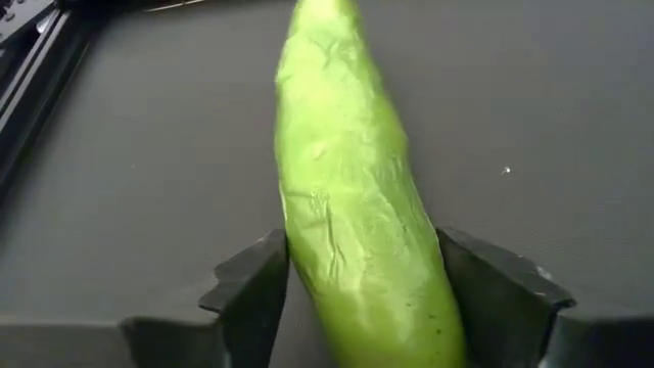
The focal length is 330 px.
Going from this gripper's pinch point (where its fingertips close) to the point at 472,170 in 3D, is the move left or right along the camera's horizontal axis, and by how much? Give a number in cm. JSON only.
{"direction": "right", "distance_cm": 4.4}

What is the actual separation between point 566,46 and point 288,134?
0.394 ft

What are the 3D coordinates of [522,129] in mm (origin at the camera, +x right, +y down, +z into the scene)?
(74, -22, 126)

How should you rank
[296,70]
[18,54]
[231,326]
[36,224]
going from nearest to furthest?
[231,326], [296,70], [36,224], [18,54]

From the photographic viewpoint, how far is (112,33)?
246 millimetres

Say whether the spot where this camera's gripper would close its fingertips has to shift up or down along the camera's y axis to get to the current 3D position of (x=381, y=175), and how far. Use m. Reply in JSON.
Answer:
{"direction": "up", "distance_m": 0.023}

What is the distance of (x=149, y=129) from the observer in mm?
191

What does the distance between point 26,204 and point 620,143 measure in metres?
0.298

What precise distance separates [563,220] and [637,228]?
0.065ft

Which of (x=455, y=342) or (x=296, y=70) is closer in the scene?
(x=455, y=342)

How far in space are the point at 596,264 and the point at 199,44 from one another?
228 millimetres

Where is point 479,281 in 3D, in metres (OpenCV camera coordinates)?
(0.036, 0.023, 0.079)

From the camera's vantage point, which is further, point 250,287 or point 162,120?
point 162,120

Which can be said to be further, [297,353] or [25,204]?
[25,204]

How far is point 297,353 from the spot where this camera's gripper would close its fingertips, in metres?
0.047

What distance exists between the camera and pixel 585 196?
0.111m

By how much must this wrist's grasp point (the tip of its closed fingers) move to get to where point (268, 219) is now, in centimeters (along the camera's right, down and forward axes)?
(-3.7, -0.5, 3.4)

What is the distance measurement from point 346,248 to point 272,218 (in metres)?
0.062

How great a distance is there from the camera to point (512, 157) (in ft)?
0.404

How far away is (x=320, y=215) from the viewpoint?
0.095 m

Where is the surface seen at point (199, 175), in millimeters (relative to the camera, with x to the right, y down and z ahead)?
(-65, -6, 166)

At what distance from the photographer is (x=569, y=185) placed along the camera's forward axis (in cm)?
11.4

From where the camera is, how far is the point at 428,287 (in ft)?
0.280

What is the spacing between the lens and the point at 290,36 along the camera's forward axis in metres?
0.128

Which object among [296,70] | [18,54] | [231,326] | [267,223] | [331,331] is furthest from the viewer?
[18,54]

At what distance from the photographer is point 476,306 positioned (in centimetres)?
8.1

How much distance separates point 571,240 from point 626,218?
0.018 meters
